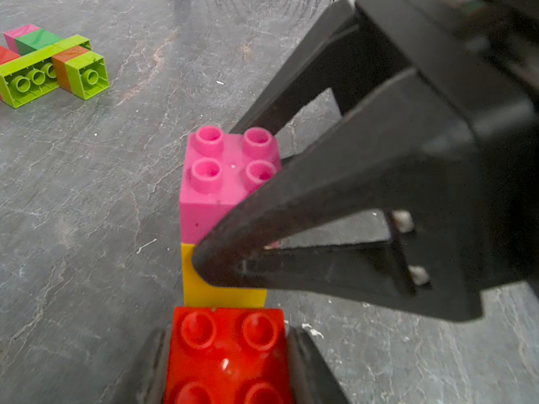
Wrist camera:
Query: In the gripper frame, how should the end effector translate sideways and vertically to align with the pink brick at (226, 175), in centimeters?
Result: 0.1 to the left / 3.9 up
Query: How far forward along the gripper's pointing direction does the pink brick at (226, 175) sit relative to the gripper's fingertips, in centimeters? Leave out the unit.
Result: 2.9
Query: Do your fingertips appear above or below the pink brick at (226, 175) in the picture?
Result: below
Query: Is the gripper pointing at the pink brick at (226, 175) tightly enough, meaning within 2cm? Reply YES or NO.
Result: NO
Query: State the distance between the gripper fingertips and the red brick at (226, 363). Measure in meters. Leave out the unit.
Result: 0.009
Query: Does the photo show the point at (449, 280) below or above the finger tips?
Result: above
